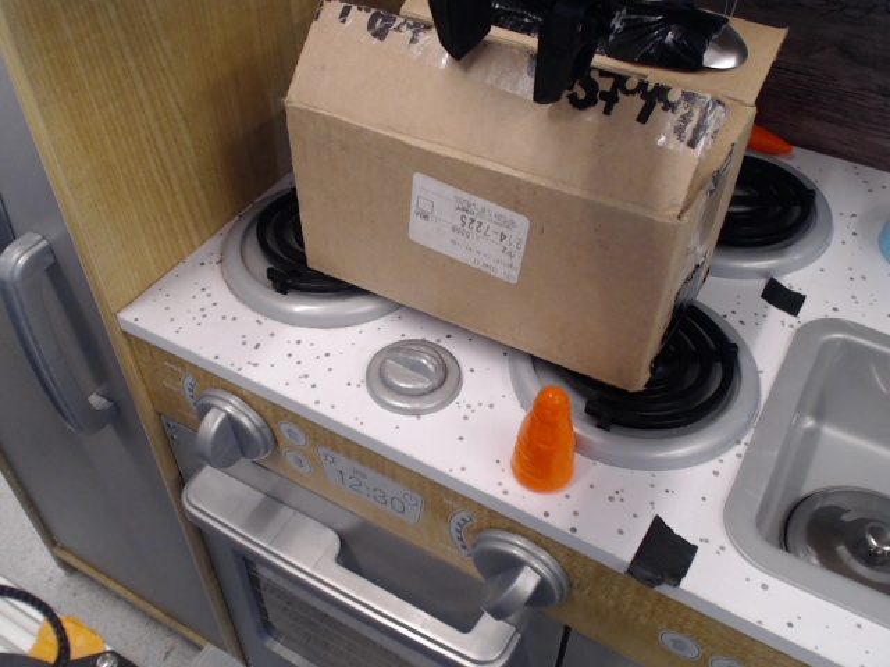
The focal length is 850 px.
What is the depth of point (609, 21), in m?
0.328
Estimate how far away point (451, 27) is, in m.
0.378
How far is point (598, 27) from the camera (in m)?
0.333
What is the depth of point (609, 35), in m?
0.332
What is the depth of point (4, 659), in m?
0.267
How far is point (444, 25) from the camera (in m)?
0.380
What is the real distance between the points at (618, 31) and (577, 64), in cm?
3.7
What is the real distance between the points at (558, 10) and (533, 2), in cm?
2.1
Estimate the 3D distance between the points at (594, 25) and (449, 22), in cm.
7.3
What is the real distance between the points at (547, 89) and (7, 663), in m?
0.296
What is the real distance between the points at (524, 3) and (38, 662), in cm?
30.1
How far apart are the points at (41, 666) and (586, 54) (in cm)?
31.2
